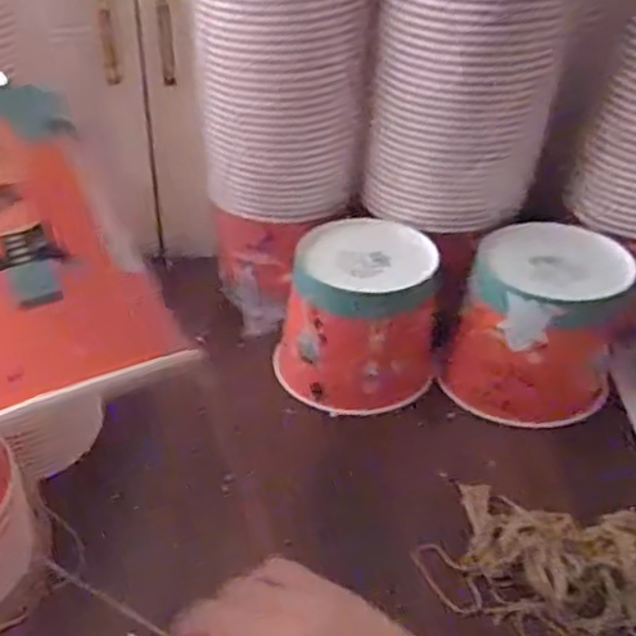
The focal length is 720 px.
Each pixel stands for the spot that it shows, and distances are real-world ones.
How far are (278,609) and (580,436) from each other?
542 mm

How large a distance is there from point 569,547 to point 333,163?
447mm

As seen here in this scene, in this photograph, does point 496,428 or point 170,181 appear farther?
point 170,181

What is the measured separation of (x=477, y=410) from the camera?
79.3 cm

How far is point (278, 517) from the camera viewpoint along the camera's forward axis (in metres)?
0.668

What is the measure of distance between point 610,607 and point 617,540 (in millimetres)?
55

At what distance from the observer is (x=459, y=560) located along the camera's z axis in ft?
2.060

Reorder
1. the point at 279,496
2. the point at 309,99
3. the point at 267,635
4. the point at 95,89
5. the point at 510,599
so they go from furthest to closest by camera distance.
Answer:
the point at 95,89 → the point at 309,99 → the point at 279,496 → the point at 510,599 → the point at 267,635

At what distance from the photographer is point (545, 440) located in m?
0.772

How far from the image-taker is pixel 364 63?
0.756 metres

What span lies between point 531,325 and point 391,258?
0.473 ft

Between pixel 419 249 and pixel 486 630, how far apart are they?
36.7cm

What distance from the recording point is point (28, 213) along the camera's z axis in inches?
11.37

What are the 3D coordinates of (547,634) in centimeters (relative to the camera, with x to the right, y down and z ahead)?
(17.6, 25.2, 58.7)

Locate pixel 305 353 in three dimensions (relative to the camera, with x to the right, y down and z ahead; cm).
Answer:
(-1.8, 4.1, 77.2)

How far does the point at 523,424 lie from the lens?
2.558 feet

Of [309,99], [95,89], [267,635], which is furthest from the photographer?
[95,89]

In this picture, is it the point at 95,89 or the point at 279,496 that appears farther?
the point at 95,89

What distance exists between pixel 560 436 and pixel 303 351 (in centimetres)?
26.6

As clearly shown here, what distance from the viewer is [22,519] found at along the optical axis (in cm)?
57.4

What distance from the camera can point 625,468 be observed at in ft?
2.512

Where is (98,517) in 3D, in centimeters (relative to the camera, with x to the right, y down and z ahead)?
(-20.2, 18.4, 62.5)

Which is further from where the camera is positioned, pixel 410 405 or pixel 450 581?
pixel 410 405
